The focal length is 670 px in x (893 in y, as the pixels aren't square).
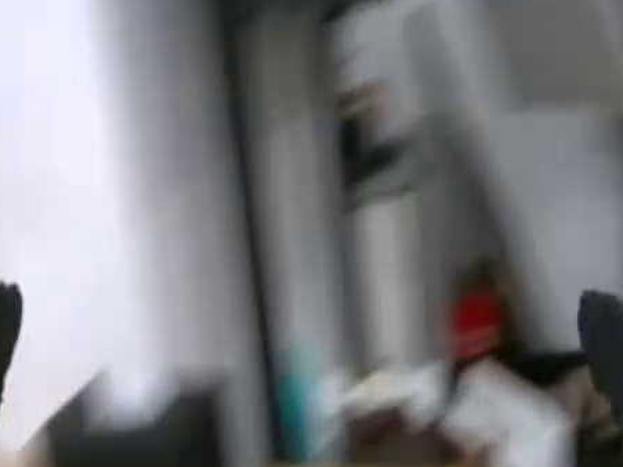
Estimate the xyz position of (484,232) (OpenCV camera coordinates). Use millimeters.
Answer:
(709, 3, 2900)

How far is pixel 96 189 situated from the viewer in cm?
83.4

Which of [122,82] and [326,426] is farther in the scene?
[326,426]

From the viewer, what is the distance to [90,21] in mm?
793

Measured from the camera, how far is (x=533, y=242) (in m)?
2.891

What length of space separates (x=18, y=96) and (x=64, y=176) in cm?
9.7

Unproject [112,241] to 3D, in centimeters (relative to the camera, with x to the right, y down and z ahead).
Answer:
(-25.3, 0.7, 83.9)

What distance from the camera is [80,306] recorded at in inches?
34.36

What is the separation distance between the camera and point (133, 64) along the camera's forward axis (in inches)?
30.89

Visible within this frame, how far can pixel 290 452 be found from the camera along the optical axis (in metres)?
0.989

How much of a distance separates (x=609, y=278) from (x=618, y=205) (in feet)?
0.723

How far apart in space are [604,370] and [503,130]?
2.821 meters

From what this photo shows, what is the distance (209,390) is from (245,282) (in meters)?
0.245

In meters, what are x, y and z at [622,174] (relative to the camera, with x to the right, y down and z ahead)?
(1.195, -0.165, 2.755)

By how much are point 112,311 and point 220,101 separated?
0.874 feet

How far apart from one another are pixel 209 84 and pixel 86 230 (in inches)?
8.73

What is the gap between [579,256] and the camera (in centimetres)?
285.1

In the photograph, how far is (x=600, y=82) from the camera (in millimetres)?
1747

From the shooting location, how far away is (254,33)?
2.794 feet
